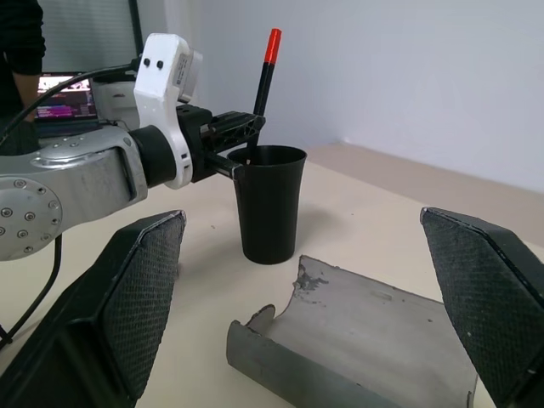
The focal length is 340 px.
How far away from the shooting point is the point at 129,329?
6.5cm

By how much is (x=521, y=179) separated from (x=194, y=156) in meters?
0.574

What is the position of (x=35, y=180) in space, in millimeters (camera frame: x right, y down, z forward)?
(-140, -14, 201)

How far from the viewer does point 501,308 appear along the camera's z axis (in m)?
0.066

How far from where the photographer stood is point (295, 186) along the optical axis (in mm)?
351

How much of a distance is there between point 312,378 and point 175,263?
0.153 meters

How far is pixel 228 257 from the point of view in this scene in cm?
38.9

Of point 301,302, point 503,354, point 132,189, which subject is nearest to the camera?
point 503,354

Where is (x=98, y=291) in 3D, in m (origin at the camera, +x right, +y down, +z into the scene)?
(-0.030, 0.016, 0.059)

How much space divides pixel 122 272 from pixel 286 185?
27.7cm

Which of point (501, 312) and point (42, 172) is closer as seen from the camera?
point (501, 312)

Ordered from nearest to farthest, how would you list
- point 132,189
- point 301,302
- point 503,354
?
1. point 503,354
2. point 132,189
3. point 301,302

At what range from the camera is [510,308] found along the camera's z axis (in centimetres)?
6.4

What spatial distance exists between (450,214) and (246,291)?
0.870 feet

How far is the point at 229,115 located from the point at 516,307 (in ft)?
0.950

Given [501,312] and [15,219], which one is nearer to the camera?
[501,312]

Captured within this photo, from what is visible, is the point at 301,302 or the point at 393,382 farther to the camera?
the point at 301,302

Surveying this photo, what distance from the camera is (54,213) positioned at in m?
0.212

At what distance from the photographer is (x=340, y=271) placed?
0.296 m

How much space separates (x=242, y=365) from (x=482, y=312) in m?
0.200

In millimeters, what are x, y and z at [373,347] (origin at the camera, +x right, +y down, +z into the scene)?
(80, 110, 258)

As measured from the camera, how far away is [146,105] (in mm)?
261

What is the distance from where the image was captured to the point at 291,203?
360 millimetres
